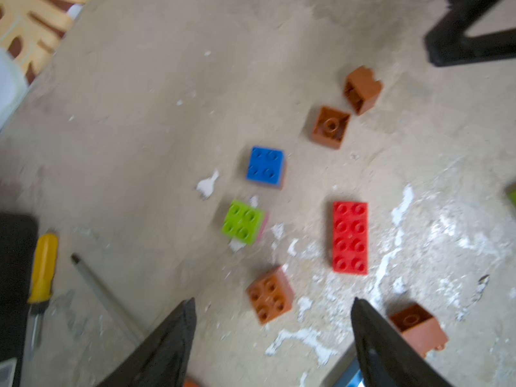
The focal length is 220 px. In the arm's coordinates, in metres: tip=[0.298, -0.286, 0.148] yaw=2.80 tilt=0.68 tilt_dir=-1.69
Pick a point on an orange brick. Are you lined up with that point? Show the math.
Orange brick: pixel (270, 293)
Spot straight below the gripper: (298, 267)
Offset right in the image ~ -0.022 m
Offset up in the image ~ -0.016 m
Image right, in the arm's axes = (cos(yaw), sin(yaw)) = (cos(2.80), sin(2.80)) = (-0.942, 0.335)
Image up, in the arm's axes = (-sin(yaw), cos(yaw)) = (-0.335, -0.942)
Move = offset right * image right + offset up * image up = -0.022 * (-0.942, 0.335) + (-0.016) * (-0.335, -0.942) = (0.026, 0.008) m
Target = tip + move = (0.298, -0.286) + (0.026, 0.008) = (0.324, -0.278) m
Length of the move = sqrt(0.026**2 + 0.008**2) = 0.027 m
Lined up (within 0.02 m)? 0.027 >= 0.02, so no
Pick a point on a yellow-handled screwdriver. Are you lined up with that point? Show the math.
Yellow-handled screwdriver: pixel (44, 262)
Spot straight below the gripper: (298, 267)
Offset right in the image ~ -0.304 m
Offset up in the image ~ 0.001 m
Image right, in the arm's axes = (cos(yaw), sin(yaw)) = (cos(2.80), sin(2.80)) = (-0.942, 0.335)
Image up, in the arm's axes = (-sin(yaw), cos(yaw)) = (-0.335, -0.942)
Move = offset right * image right + offset up * image up = -0.304 * (-0.942, 0.335) + 0.001 * (-0.335, -0.942) = (0.286, -0.103) m
Target = tip + move = (0.298, -0.286) + (0.286, -0.103) = (0.584, -0.389) m
Length of the move = sqrt(0.286**2 + (-0.103)**2) = 0.304 m
Lined up (within 0.02 m)? 0.304 >= 0.02, so no
